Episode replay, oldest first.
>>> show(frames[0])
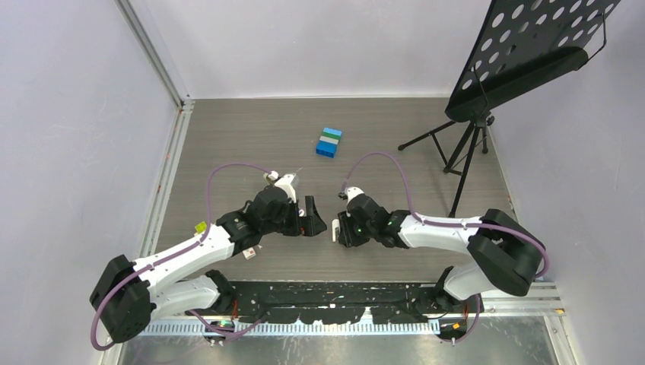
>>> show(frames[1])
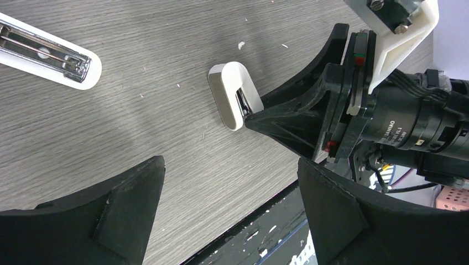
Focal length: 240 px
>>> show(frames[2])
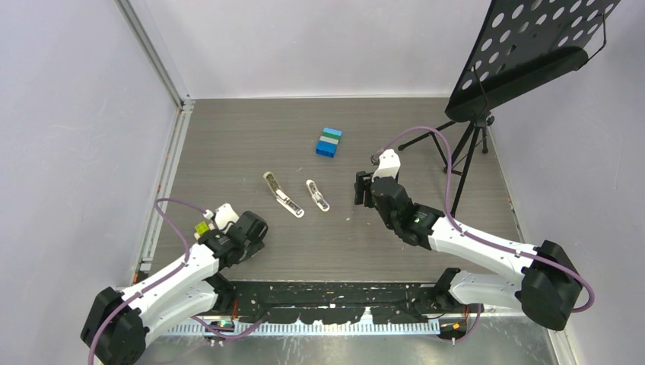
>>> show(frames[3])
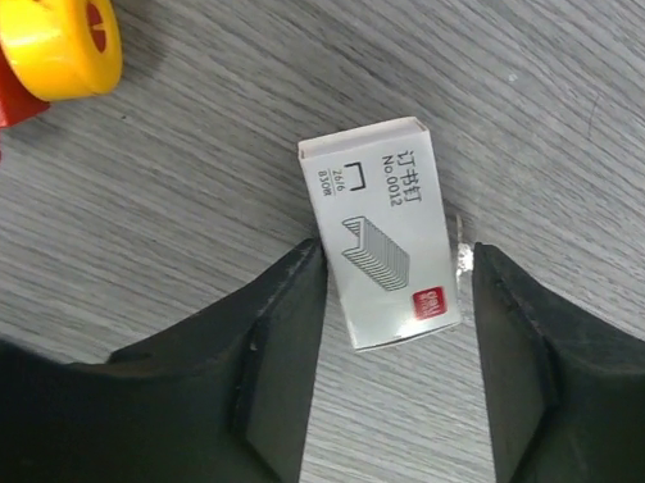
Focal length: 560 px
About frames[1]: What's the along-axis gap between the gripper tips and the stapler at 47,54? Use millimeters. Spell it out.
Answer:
Sixty-one millimetres.
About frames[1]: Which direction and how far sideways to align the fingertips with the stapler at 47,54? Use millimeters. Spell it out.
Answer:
Left by one hundred twenty-two millimetres.
